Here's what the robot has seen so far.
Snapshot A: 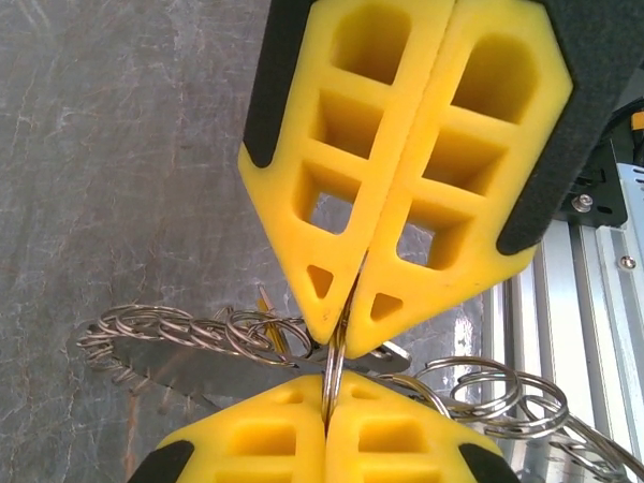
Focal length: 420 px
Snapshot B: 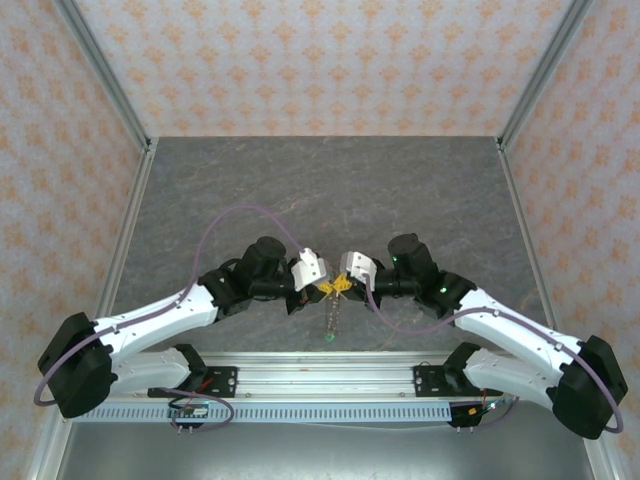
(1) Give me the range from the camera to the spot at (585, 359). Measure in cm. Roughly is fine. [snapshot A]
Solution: It's 26 cm away.
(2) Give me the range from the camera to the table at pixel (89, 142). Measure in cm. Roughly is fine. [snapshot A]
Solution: Close to 32 cm.
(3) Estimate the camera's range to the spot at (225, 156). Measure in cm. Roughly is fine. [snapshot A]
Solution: I'd say 32 cm.
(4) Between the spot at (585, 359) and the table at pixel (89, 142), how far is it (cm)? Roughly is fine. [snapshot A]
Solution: approx 37 cm
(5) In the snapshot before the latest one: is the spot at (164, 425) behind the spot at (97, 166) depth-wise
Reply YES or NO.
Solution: NO
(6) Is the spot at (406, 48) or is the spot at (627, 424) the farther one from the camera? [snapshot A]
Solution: It would be the spot at (627, 424).
